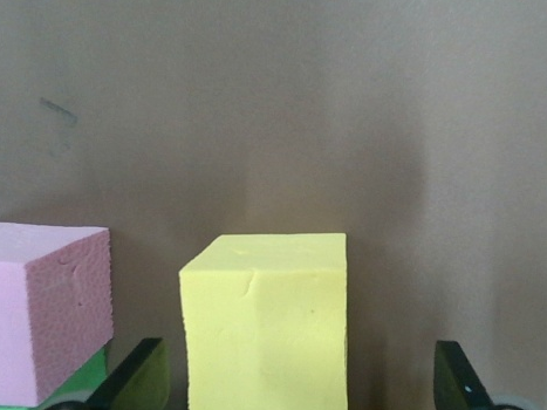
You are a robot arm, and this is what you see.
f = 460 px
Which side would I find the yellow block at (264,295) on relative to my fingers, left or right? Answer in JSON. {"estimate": "left"}
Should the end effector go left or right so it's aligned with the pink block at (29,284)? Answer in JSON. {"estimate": "left"}
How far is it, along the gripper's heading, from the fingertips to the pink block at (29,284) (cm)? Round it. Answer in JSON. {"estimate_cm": 1}
